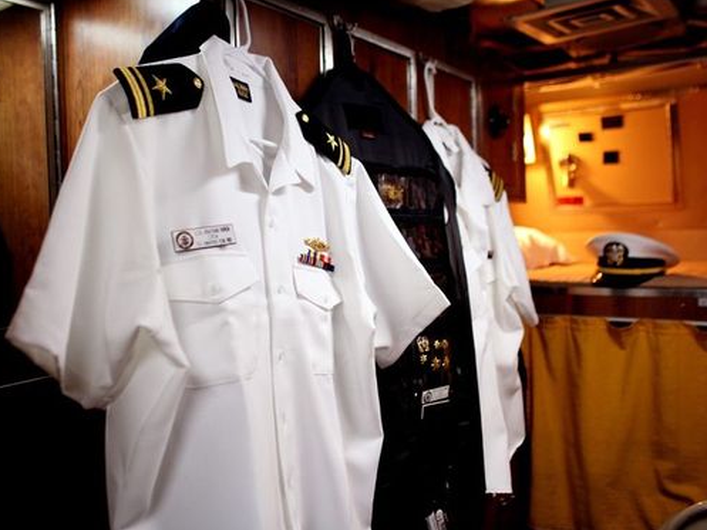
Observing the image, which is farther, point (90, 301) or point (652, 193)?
point (652, 193)

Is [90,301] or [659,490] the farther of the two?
[659,490]

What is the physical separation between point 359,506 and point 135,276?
0.96 metres

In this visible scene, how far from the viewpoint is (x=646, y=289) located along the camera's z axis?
3.21 metres

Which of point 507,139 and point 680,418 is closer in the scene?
point 680,418

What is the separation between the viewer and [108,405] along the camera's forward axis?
1.52m

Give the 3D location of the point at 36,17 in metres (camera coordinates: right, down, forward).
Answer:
(-1.05, -0.82, 2.17)

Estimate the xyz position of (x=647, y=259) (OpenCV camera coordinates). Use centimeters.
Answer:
(152, -3, 340)

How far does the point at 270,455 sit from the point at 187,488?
218mm

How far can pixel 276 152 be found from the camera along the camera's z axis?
1.87 meters

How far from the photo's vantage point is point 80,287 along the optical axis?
145 cm

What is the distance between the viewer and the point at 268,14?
212 cm

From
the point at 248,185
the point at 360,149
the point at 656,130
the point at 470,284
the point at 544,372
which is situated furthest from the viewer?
the point at 656,130

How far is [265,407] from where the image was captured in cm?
163

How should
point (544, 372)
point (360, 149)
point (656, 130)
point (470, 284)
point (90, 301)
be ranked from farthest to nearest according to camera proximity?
point (656, 130) → point (544, 372) → point (470, 284) → point (360, 149) → point (90, 301)

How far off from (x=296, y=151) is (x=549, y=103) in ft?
10.8

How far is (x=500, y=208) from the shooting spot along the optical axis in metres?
3.01

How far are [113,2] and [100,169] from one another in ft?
2.62

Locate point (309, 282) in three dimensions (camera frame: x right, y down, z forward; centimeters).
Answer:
(-12, 5, 181)

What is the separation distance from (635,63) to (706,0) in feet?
1.95

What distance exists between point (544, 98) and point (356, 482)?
3466 millimetres

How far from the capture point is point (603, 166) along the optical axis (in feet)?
15.0

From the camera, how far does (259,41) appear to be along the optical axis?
209cm
